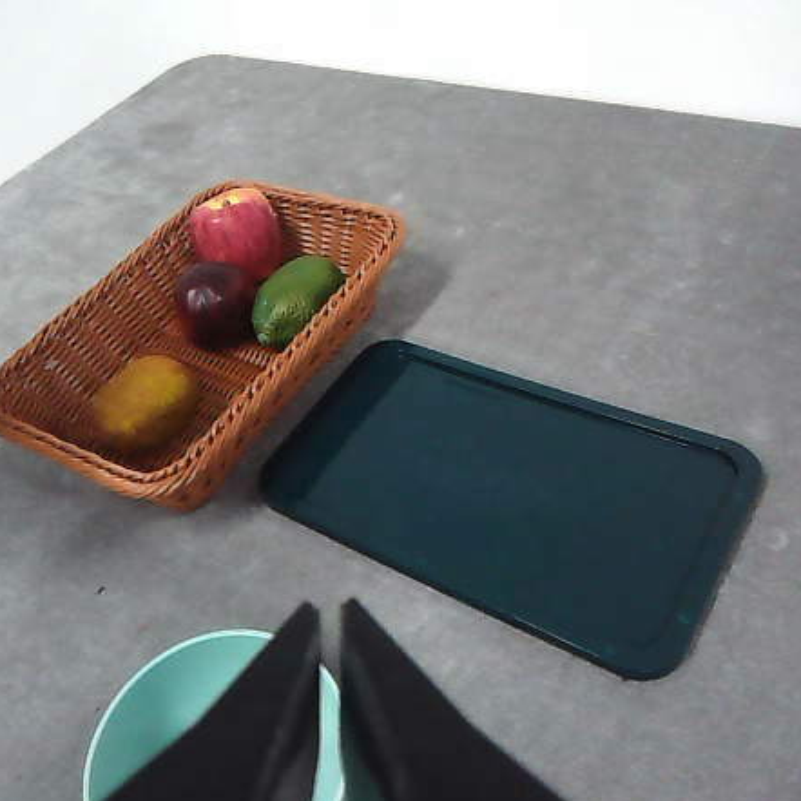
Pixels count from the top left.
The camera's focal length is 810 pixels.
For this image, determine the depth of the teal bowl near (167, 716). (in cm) Its depth is about 39.9 centimetres.
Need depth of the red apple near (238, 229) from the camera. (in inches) Around 23.9 inches.
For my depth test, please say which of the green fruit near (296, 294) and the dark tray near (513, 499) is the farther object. Probably the green fruit.
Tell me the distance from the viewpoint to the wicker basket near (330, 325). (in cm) 53.2 centimetres from the camera.
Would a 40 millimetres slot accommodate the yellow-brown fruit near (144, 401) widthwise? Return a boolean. False
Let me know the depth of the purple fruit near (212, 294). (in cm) 57.3 centimetres, roughly.
